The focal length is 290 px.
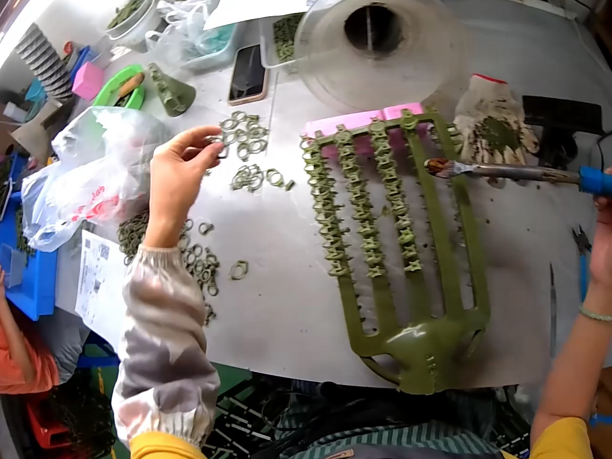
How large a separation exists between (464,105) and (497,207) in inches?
6.67

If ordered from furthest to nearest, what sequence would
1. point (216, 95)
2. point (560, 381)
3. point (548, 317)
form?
point (216, 95) > point (548, 317) > point (560, 381)

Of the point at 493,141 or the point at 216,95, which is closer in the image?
the point at 493,141

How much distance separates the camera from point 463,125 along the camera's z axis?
0.381 metres

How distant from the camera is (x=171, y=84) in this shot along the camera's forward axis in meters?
0.482

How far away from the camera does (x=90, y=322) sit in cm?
50.5

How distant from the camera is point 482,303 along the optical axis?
295 millimetres

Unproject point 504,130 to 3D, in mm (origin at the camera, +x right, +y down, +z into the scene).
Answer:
(312, -160, 363)

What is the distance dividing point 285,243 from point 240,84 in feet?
1.450

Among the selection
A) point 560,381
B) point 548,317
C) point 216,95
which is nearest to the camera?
point 560,381

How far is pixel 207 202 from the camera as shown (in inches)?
18.90

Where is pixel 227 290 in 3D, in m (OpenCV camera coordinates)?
(-0.124, 0.095, 0.442)

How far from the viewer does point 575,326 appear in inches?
8.66

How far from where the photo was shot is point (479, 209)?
0.361 meters

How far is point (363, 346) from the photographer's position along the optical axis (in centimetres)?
31.9

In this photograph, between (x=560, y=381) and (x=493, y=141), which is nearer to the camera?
(x=560, y=381)

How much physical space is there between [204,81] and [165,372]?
1.838ft

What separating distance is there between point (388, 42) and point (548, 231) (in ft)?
1.352

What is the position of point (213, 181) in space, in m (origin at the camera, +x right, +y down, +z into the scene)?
(-0.161, -0.084, 0.487)

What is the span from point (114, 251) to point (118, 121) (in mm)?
284

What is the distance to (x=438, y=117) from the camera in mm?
325

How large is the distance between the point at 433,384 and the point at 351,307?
134 millimetres

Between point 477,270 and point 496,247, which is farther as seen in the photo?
point 496,247
